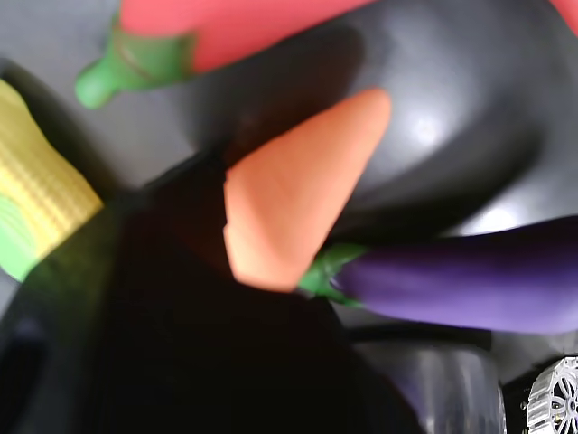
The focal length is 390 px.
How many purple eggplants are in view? There is one purple eggplant.
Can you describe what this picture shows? A black gripper is close to an orange carrot-like piece, with a purple eggplant, a yellow and green corn-like toy and a red item with a green stem around it on a dark, shiny surface.
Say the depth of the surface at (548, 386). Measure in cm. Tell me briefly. Roughly 25.6cm from the viewpoint.
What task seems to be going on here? Picking up toy vegetables
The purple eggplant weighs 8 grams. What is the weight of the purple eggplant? The purple eggplant weighs 8 grams.
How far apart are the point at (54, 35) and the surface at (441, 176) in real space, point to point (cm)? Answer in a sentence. That's roughly 13.7cm.
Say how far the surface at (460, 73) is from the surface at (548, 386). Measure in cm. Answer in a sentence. It's about 32.4cm.
